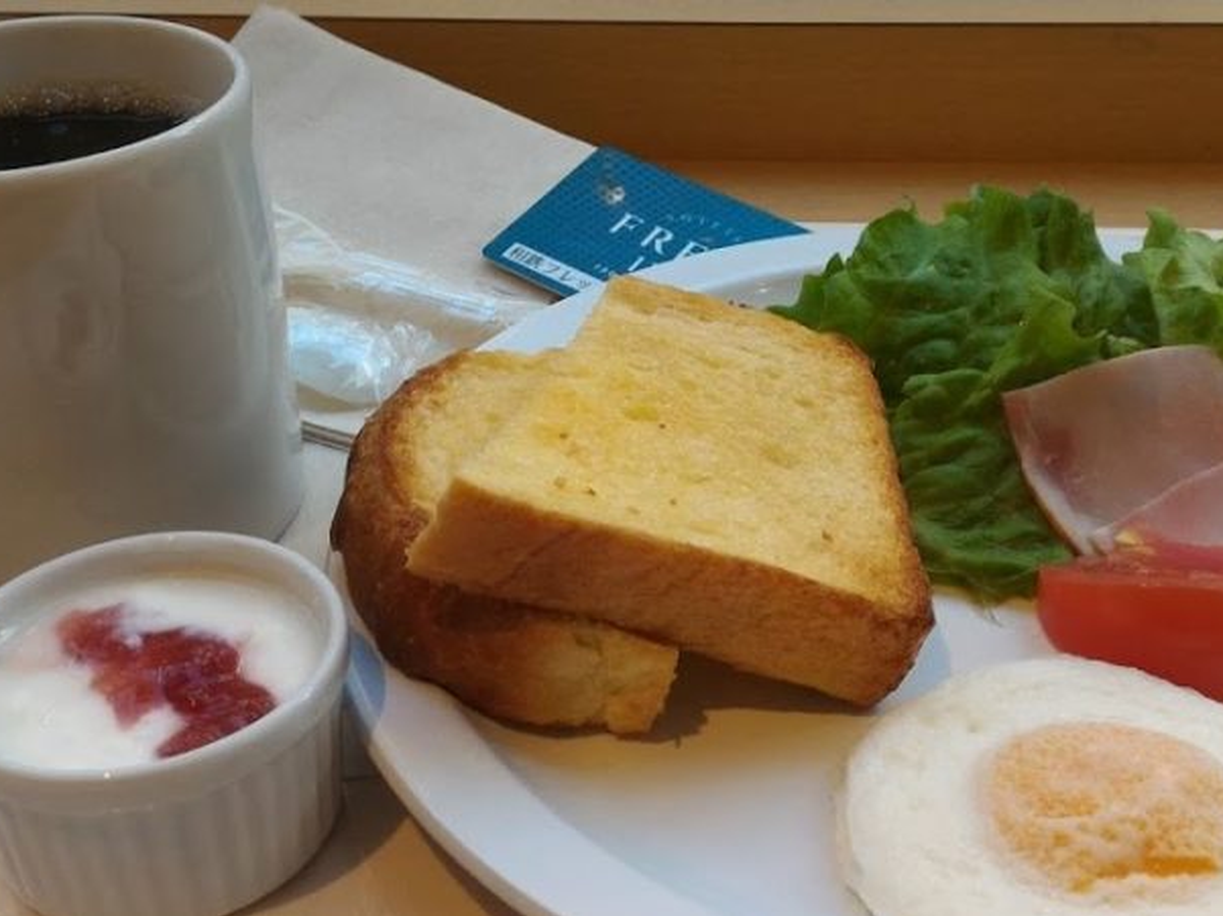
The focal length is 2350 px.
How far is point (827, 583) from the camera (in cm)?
37.5
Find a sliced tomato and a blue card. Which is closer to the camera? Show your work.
Sliced tomato: pixel (1217, 615), depth ≈ 39.4 cm
Blue card: pixel (623, 226), depth ≈ 54.6 cm
Comparison: 39.4 < 54.6
Closer to the camera: sliced tomato
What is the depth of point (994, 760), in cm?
36.7
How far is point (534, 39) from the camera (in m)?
0.616
